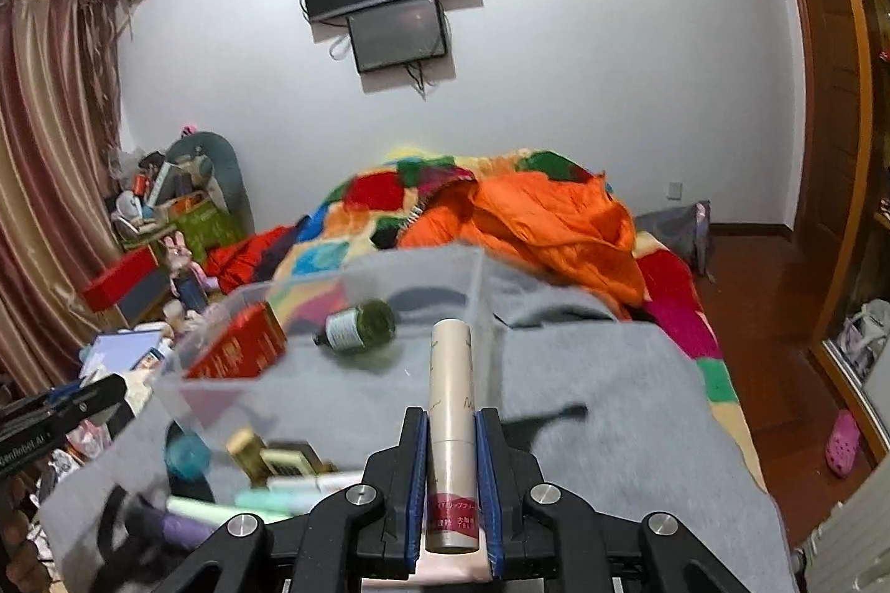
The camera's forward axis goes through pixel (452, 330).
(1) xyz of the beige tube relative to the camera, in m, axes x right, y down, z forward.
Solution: (0.002, 0.041, 0.099)
